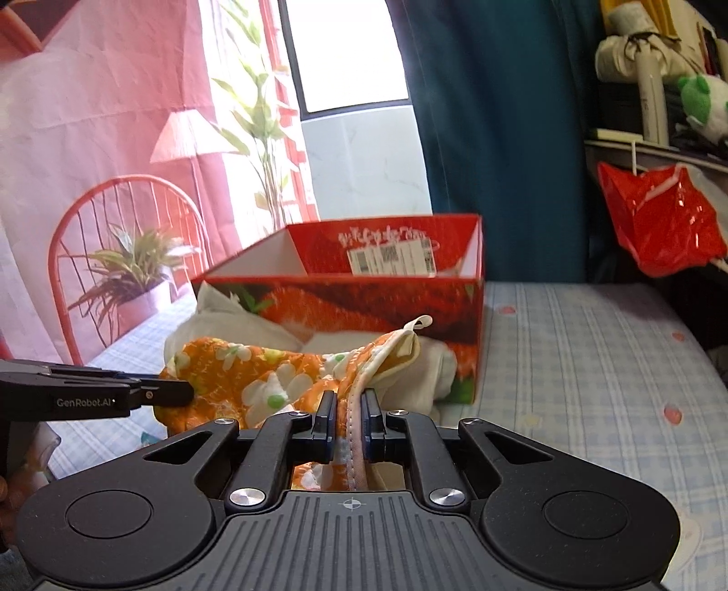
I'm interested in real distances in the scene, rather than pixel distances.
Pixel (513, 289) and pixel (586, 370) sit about 23 cm from each other.
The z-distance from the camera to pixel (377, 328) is 30 cm.
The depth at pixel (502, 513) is 5 cm.
